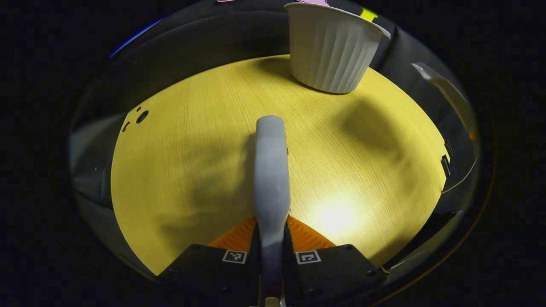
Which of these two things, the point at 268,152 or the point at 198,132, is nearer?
the point at 268,152

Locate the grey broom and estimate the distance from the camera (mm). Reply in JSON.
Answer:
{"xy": [270, 171], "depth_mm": 119}

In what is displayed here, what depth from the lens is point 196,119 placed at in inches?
8.41

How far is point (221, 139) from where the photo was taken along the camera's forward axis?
0.194 meters

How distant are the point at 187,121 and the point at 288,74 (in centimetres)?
25.9

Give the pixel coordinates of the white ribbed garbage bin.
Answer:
[332,47]

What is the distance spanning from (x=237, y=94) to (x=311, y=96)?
0.149m

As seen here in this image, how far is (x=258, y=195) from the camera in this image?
0.365ft

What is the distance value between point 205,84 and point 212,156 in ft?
0.770

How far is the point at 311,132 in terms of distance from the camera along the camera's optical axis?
7.88 inches

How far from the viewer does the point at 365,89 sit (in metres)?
0.268

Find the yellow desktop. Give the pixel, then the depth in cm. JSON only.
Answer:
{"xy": [192, 171], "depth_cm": 17.2}

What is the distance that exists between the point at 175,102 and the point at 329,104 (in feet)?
1.119

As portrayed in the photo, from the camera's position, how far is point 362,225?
0.134 m

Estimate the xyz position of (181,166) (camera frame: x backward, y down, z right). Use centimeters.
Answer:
(-17.4, 1.9, -13.8)

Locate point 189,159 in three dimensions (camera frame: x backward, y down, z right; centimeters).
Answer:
(-17.9, 0.6, -12.6)

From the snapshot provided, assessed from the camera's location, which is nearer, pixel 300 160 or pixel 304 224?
pixel 304 224

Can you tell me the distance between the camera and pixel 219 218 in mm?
146

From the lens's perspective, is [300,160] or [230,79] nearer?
[300,160]

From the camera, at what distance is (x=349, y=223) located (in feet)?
0.453
